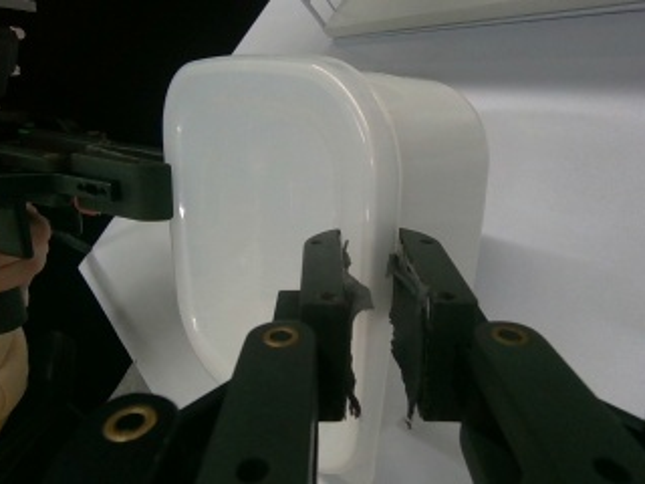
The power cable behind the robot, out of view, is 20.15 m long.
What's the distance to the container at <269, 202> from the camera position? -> I'd say 0.143 m.
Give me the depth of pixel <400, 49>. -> It's about 0.292 m away.
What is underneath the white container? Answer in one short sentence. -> A white surface is underneath the white container.
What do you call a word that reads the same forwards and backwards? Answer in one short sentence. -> It is called a palindrome.
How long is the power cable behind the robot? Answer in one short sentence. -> The power cable is 20.15 m long.
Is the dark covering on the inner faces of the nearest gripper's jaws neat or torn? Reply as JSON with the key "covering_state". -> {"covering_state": "torn"}
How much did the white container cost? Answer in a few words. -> Can't tell from the photo.
